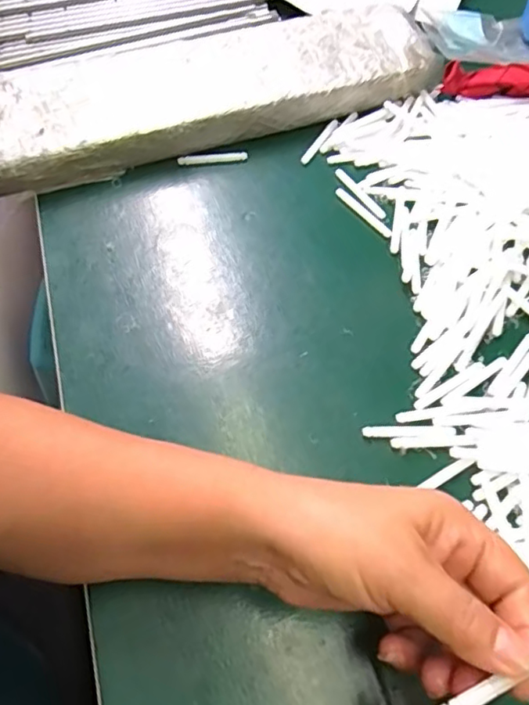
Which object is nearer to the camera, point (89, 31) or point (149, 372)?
point (149, 372)

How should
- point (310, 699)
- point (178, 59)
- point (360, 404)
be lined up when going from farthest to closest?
point (178, 59), point (360, 404), point (310, 699)

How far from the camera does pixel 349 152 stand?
0.488 meters

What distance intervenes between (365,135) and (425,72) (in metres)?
0.084

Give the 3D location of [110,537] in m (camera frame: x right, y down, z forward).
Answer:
(-0.077, 0.091, 0.290)

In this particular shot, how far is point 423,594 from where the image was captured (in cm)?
24.6

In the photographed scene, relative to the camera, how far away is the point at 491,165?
1.541ft

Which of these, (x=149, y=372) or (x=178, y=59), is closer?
(x=149, y=372)

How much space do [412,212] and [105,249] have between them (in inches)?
9.57

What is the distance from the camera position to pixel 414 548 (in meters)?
0.252

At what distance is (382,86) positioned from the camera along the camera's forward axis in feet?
1.621

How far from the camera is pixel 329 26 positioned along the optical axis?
0.513 metres

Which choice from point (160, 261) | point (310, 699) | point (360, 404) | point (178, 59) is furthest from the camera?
point (178, 59)

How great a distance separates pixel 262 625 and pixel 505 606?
0.424ft

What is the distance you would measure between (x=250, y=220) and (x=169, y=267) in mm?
79

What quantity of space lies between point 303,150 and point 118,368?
0.252m

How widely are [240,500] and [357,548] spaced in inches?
2.20

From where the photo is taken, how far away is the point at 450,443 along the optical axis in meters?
0.378

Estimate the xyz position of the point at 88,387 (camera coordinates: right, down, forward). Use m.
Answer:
(-0.118, 0.023, 0.383)

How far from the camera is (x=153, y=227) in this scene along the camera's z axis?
443 mm

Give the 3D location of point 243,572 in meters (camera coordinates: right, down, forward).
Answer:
(-0.010, 0.104, 0.286)

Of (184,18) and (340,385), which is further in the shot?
(184,18)

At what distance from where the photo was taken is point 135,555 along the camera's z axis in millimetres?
293
